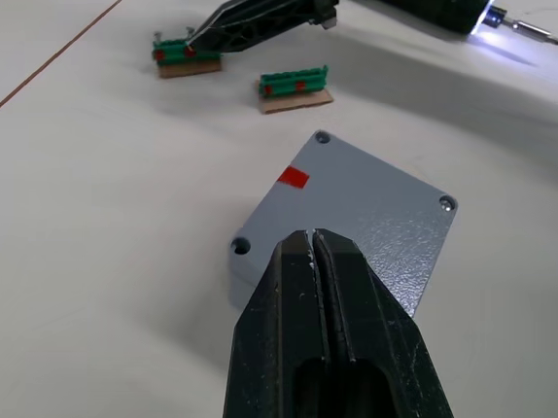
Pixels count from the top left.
the flat grey plastic lid at column 353, row 217 vs the spot at column 282, row 305 farther:
the flat grey plastic lid at column 353, row 217
Distance (the spot at column 157, row 52, the flat grey plastic lid at column 353, row 217):
158 millimetres
closest between the spot at column 472, row 62 and the spot at column 157, row 52:
the spot at column 157, row 52
measured depth of the spot at column 399, row 311:
64 millimetres
the spot at column 343, row 202 observed depth:
141 millimetres
depth reading for the spot at column 256, row 42:
218 millimetres
the spot at column 472, row 62 ↔ the spot at column 343, row 202 distance:
205 millimetres
point-to-point distance the spot at column 282, row 305–the spot at column 322, row 243:
23 millimetres
